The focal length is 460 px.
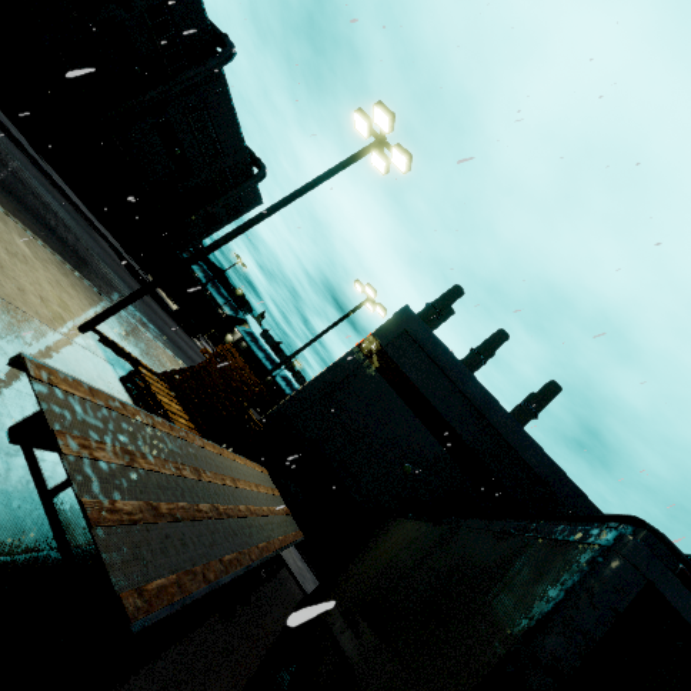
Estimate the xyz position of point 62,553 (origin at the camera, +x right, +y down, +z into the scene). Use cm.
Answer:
(-199, 145, 344)

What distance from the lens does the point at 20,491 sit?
530cm

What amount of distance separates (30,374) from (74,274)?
14.0 metres

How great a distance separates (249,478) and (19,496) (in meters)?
4.95

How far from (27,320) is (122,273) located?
24848 millimetres

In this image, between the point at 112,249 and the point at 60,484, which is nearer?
the point at 60,484

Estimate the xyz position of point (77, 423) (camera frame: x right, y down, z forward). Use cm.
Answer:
(-214, 61, 382)

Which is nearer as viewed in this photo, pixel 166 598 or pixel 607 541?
pixel 607 541

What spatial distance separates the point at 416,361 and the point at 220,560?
18271 millimetres

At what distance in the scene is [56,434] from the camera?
3.36 m

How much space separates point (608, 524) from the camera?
2.62 metres

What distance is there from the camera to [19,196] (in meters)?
17.4

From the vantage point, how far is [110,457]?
13.1 feet

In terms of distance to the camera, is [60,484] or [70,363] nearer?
[60,484]

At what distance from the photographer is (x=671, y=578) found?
87.7 inches

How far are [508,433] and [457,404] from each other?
2614mm

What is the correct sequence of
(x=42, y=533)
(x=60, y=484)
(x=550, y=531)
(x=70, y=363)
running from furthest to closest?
(x=70, y=363), (x=60, y=484), (x=42, y=533), (x=550, y=531)

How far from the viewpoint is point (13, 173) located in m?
19.5

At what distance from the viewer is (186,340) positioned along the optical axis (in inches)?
1668

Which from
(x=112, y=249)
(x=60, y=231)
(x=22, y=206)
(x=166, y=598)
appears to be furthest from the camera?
(x=112, y=249)

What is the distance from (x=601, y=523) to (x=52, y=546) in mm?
5345

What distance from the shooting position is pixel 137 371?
12.0m

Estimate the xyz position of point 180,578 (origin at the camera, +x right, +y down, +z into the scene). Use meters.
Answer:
(-1.34, 1.89, 3.97)
